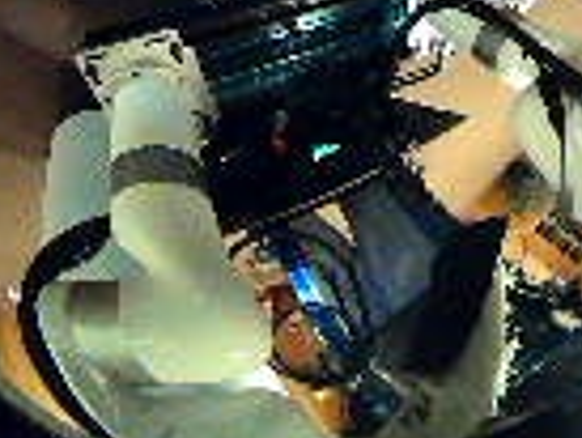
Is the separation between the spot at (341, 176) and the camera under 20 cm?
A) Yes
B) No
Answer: B) No
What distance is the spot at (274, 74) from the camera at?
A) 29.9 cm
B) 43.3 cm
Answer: B) 43.3 cm
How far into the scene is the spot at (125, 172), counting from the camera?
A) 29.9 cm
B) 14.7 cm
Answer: A) 29.9 cm
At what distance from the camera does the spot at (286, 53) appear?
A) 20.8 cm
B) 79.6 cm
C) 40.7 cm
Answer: C) 40.7 cm
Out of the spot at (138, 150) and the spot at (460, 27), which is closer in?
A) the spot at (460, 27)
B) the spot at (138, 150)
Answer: B) the spot at (138, 150)
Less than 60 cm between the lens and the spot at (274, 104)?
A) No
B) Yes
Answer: B) Yes
